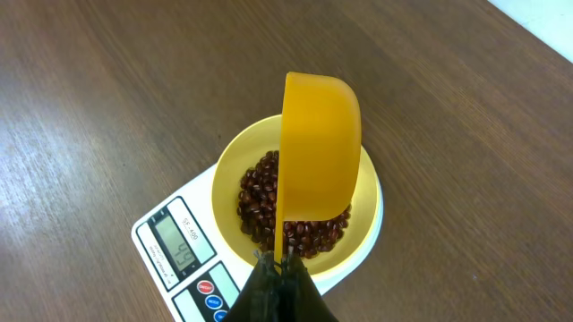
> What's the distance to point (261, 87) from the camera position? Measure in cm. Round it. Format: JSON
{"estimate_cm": 34}
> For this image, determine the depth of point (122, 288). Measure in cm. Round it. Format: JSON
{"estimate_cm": 27}
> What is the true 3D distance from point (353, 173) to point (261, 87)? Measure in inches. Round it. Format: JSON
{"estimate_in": 10}
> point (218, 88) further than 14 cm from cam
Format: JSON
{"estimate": true}
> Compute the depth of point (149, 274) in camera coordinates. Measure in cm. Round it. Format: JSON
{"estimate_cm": 28}
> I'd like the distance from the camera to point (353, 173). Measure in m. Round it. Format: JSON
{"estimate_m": 0.10}
